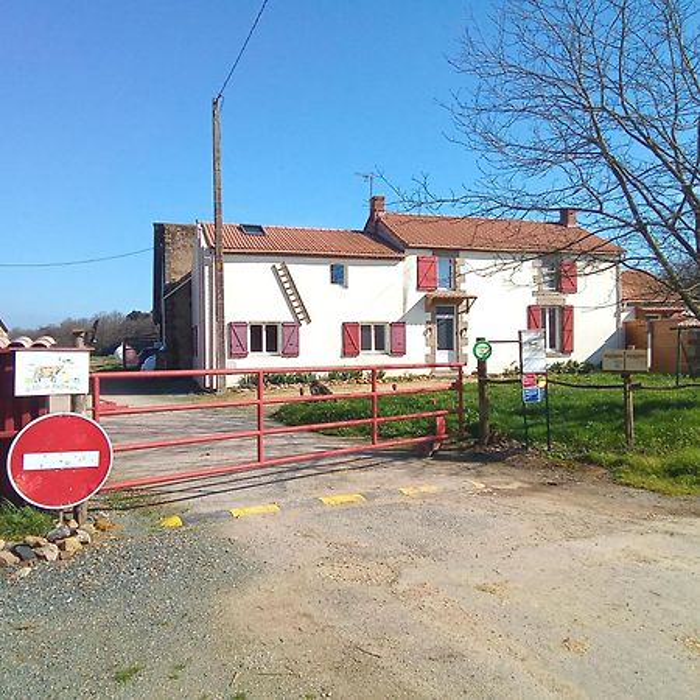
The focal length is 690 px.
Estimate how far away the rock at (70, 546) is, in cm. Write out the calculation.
Opposite edges: (60, 555), (82, 545)
True size ~ 18.0 cm
Size in the image = sqrt((82 - 60)**2 + (555 - 545)**2) = 24 px
Distance from the camera = focal length * true size / size in the image = 690 * 18.0 / 24 = 517.5 cm
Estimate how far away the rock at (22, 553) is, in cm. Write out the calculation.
Opposite edges: (13, 552), (35, 552)
True size ~ 15.6 cm
Size in the image = 35 - 13 = 22 px
Distance from the camera = focal length * true size / size in the image = 690 * 15.6 / 22 = 489.3 cm
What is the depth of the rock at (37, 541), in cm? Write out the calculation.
Opposite edges: (24, 541), (48, 541)
True size ~ 17.2 cm
Size in the image = 48 - 24 = 24 px
Distance from the camera = focal length * true size / size in the image = 690 * 17.2 / 24 = 494.5 cm
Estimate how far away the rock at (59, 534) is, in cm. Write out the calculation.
Opposite edges: (47, 539), (68, 528)
True size ~ 18.4 cm
Size in the image = sqrt((68 - 47)**2 + (539 - 528)**2) = 24 px
Distance from the camera = focal length * true size / size in the image = 690 * 18.4 / 24 = 529.0 cm
